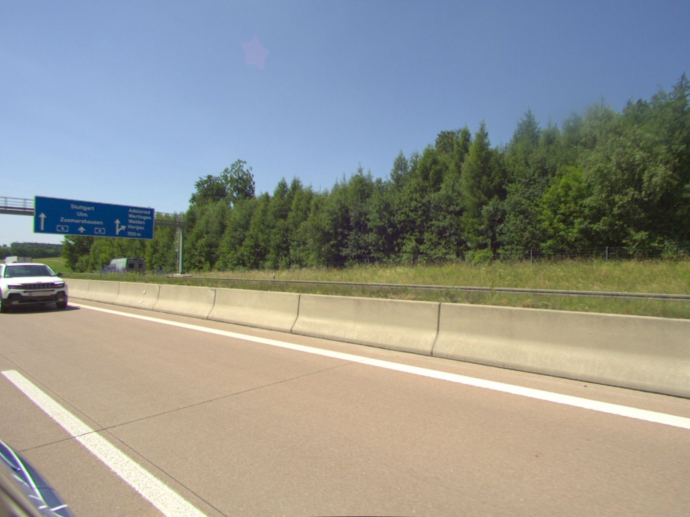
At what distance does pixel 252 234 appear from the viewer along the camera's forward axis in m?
64.8

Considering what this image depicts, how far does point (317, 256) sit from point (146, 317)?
42624 millimetres

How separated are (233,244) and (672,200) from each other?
54.9m

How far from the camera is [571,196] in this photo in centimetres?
3062

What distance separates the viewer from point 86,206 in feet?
171

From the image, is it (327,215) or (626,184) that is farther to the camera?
(327,215)

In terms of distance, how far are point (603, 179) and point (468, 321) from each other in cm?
2812

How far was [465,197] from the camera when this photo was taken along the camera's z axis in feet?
136

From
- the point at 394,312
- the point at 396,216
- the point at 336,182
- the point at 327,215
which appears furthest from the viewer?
the point at 336,182

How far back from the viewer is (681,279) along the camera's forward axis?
22.3 m

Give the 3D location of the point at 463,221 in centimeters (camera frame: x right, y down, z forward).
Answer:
(1090, -329, 3903)

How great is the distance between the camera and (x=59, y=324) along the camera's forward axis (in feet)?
37.1

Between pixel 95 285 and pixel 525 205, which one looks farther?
pixel 525 205

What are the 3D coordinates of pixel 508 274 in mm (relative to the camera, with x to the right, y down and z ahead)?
(11358, 1089, 29345)

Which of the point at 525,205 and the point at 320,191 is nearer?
the point at 525,205

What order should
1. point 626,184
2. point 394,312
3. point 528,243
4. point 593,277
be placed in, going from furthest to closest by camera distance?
point 528,243
point 626,184
point 593,277
point 394,312

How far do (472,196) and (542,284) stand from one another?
14.7m

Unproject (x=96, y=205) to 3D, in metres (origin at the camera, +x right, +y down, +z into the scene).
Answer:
(-29.68, -6.18, 53.01)

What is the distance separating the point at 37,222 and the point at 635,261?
189 ft

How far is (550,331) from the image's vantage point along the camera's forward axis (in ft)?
18.2

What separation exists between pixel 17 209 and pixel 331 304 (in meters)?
52.7

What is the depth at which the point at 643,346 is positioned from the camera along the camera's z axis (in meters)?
4.85

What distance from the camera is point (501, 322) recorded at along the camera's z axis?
608cm
